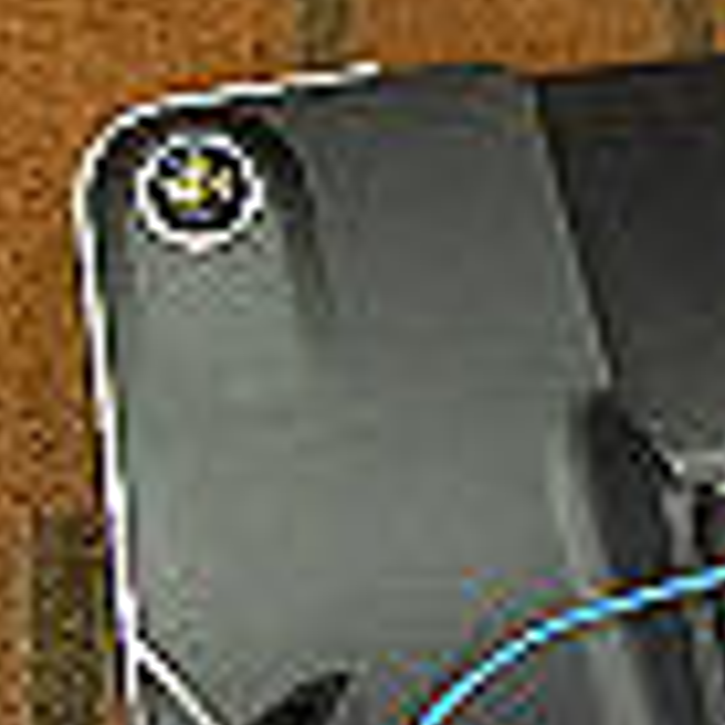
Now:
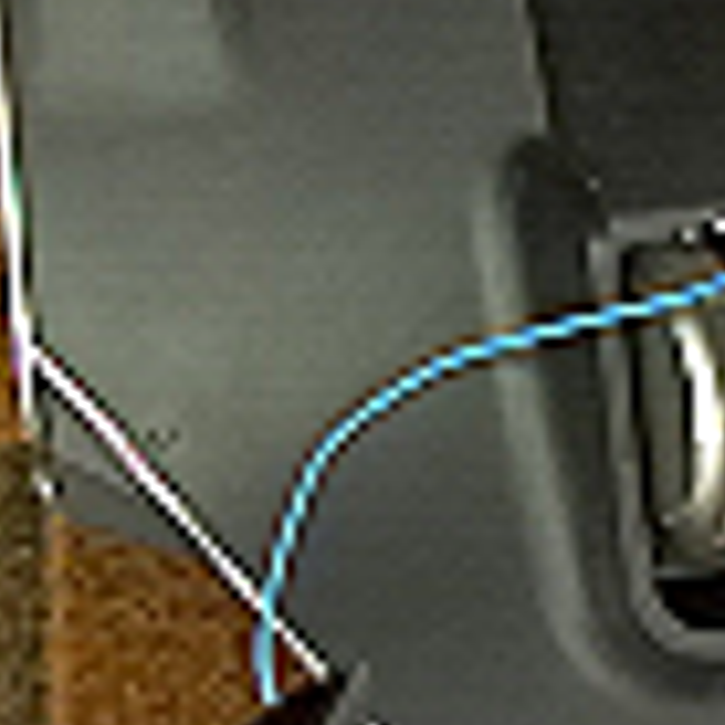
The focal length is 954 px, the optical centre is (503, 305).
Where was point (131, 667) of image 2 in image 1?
out of view
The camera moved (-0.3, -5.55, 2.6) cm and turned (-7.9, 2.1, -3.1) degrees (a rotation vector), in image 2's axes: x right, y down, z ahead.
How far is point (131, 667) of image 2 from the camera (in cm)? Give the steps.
In image 1: out of view, so can't triangulate
Estimated depth ≈ 64.9 cm
